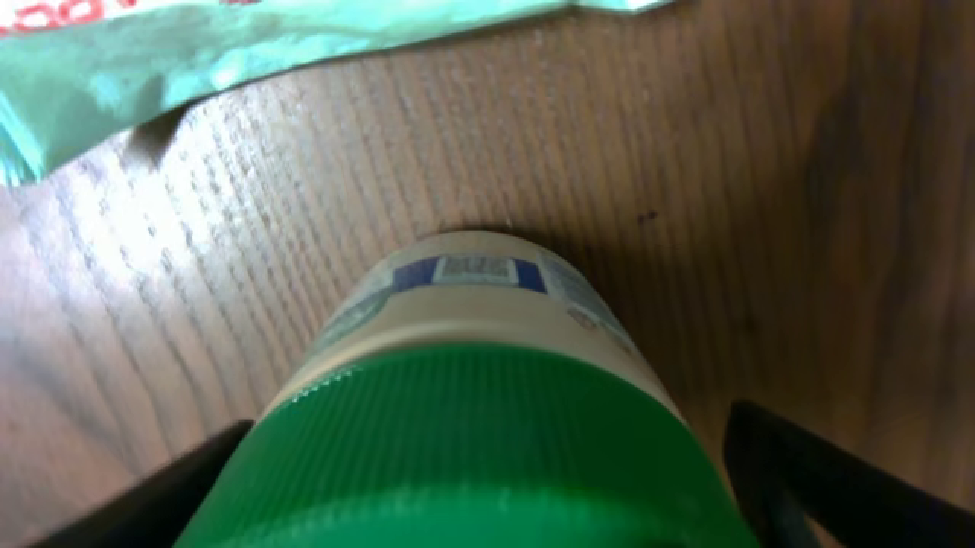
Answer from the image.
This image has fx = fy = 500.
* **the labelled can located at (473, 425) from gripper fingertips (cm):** 4.3
